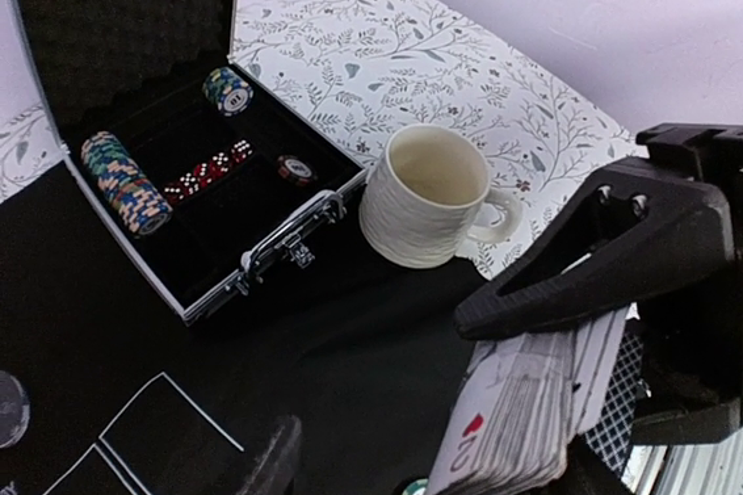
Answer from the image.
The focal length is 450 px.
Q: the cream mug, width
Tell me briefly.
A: roughly 0.120 m
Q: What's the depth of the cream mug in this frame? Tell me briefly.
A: About 0.324 m.
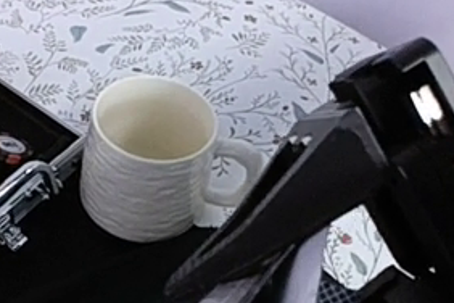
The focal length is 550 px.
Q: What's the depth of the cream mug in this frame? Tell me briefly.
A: About 0.406 m.
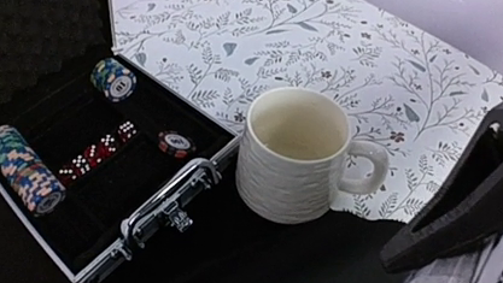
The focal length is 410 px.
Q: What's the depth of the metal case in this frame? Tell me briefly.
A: About 0.320 m.
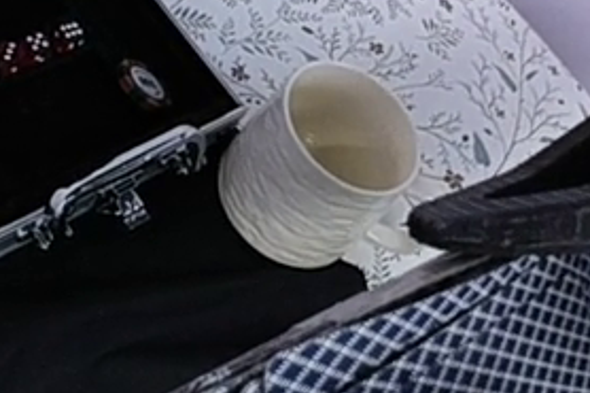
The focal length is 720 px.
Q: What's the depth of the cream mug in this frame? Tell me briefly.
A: About 0.370 m.
